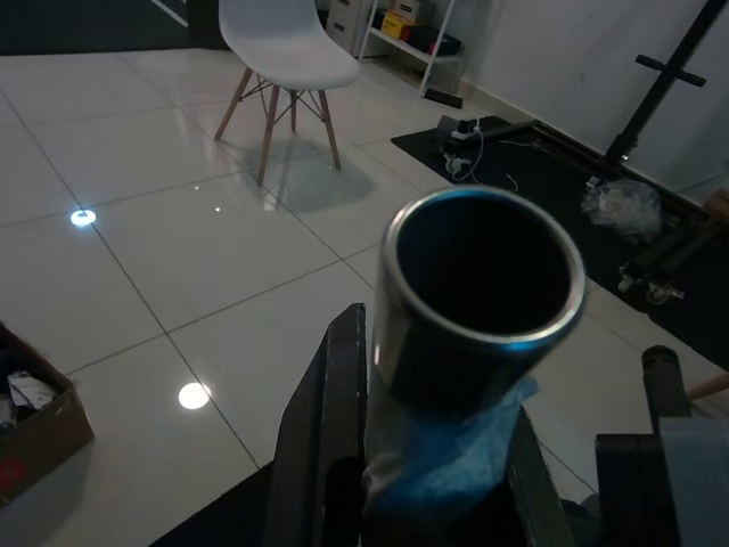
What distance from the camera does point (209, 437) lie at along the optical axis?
0.918 meters

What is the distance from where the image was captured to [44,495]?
794 mm

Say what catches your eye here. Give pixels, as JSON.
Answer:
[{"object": "metal tube", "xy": [478, 296]}]

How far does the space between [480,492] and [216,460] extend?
0.938 m

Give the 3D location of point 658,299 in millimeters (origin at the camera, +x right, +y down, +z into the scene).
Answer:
(989, 75, 1516)

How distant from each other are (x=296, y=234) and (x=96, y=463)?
2.616 feet

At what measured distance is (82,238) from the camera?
1.221 m

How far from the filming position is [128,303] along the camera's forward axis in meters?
1.101

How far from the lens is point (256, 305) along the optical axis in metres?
1.175

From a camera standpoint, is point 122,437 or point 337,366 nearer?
point 337,366

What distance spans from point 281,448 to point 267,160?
1.544 m

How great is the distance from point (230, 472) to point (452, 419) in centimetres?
93.1

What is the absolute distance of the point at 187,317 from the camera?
110.9 centimetres

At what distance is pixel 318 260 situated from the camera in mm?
1346

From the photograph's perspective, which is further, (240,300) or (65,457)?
(240,300)

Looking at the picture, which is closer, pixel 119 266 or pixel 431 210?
pixel 431 210

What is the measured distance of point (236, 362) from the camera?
3.432ft

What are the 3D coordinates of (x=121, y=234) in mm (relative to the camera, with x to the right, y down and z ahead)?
(-672, -118, 1261)
